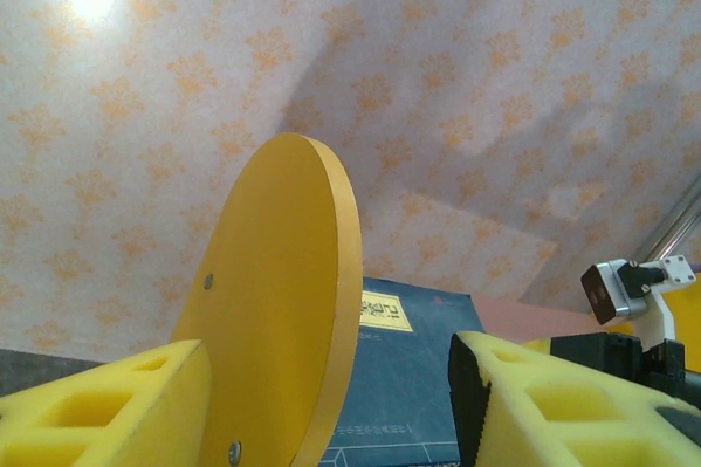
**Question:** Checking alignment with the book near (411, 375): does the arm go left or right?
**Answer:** right

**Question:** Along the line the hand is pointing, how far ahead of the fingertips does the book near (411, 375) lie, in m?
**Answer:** 0.127

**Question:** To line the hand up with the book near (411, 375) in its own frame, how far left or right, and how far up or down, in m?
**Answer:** right: 0.046, down: 0.146

